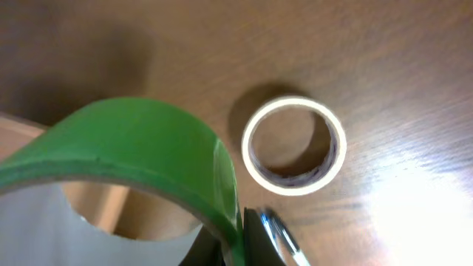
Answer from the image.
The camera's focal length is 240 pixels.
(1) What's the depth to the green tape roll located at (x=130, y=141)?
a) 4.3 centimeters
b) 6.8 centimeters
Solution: b)
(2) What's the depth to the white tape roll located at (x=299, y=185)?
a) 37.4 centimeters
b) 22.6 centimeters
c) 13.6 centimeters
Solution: b)
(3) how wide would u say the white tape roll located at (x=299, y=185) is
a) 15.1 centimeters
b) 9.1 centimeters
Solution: b)
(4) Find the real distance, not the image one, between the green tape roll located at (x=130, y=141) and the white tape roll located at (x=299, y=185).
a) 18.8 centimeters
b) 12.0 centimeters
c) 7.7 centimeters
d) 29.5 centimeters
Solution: a)
